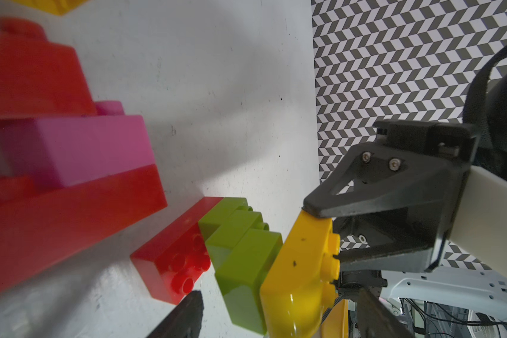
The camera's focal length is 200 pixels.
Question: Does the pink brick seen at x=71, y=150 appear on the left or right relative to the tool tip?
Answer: Left

